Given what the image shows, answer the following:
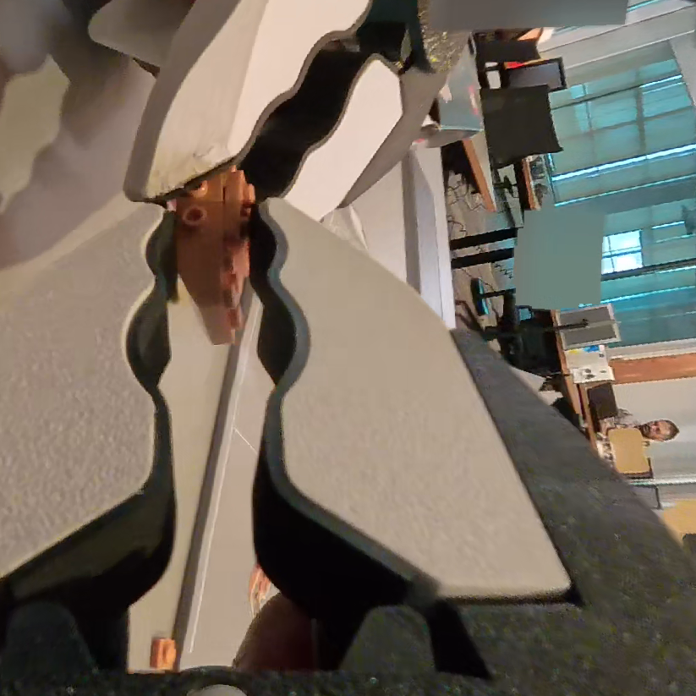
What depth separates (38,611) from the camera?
0.059 m

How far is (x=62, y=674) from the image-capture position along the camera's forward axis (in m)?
0.056

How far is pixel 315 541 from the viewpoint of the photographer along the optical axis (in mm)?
73

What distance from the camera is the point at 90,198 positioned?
210 millimetres

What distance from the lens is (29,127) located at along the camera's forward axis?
185 mm

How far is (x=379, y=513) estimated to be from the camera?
7.4 cm
